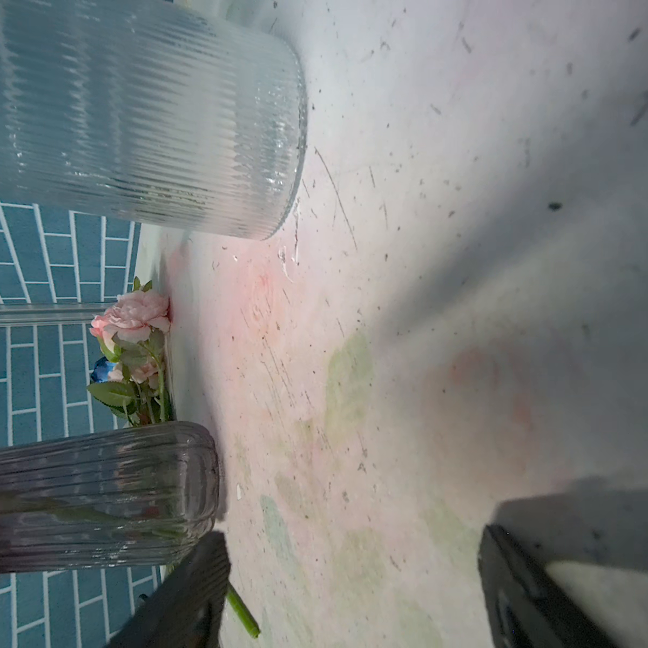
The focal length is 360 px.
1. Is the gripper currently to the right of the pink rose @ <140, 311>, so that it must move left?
Yep.
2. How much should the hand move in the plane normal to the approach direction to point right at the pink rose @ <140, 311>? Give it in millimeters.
234 mm to the left; 76 mm down.
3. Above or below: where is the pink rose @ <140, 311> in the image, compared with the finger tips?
Above.
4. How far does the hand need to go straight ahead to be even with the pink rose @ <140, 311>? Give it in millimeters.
About 315 mm.
